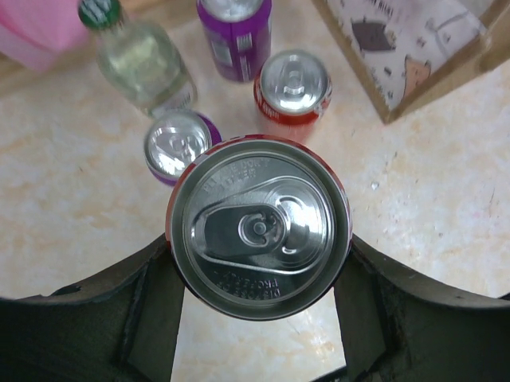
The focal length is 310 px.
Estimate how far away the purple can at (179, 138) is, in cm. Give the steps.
Real span: about 5.9 cm
Edges: (148, 168), (203, 116)
Apparent span = sqrt((203 - 148)^2 + (168 - 116)^2) = 76 px
Distance from the camera = focal length * real span / apparent span = 310 * 5.9 / 76 = 24.1 cm
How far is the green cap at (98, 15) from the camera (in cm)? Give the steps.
Real span: about 2.5 cm
Edges: (79, 15), (120, 15)
Apparent span = 120 - 79 = 41 px
Distance from the camera = focal length * real span / apparent span = 310 * 2.5 / 41 = 18.9 cm
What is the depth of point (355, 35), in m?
0.329
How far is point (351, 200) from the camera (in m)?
0.348
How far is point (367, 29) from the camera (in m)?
0.303
